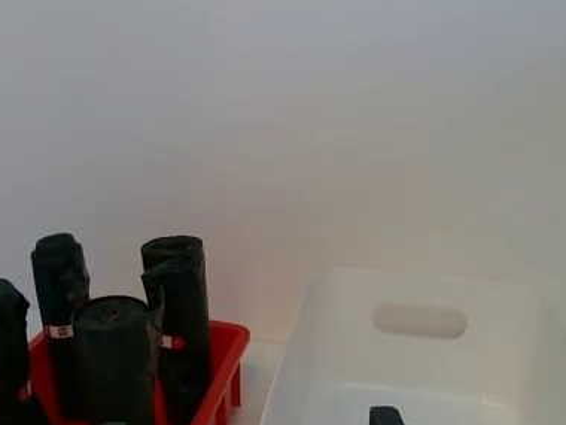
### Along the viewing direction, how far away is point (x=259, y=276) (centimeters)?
I'd estimate 59.4 cm.

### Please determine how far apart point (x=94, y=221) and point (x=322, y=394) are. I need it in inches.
About 11.7 in, straight-line.

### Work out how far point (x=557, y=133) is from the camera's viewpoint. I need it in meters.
0.494 m or so.

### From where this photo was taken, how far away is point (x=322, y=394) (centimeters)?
About 51.9 cm from the camera.

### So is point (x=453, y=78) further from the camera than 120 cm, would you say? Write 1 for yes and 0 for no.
0

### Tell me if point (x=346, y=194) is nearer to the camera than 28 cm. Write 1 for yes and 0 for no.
0

